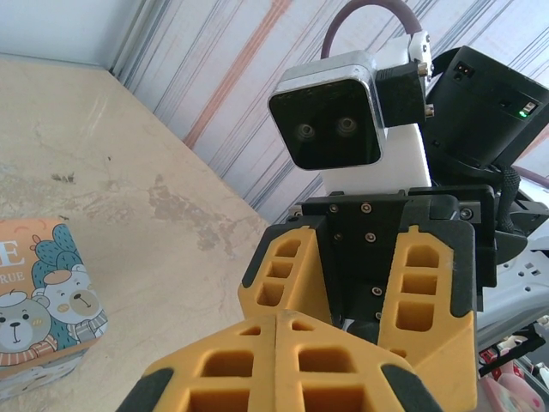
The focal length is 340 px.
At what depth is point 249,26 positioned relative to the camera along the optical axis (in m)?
0.711

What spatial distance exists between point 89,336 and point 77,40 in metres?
0.726

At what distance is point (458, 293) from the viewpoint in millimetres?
100

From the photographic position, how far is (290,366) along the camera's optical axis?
63mm

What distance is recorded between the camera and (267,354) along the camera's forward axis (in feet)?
0.222

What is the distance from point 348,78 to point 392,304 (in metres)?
0.079

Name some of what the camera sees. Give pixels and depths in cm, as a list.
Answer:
- orange-and-teal box (43, 309): 25.7 cm

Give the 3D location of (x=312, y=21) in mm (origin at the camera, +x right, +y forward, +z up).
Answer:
(82, 669, 369)

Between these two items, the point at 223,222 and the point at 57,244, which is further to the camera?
the point at 223,222

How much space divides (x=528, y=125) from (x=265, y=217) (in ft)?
2.136

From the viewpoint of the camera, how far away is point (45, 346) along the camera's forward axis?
241 mm

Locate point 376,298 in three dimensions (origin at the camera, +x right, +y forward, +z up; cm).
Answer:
(5.1, 16.4, -4.5)

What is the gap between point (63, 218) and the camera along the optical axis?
414 millimetres

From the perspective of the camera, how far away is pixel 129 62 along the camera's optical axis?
0.823m

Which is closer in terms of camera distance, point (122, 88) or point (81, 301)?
point (81, 301)

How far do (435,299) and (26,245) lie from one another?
0.317m

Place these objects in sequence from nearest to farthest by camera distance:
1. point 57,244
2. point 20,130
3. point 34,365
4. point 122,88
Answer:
point 34,365
point 57,244
point 20,130
point 122,88

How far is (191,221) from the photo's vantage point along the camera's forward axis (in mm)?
571
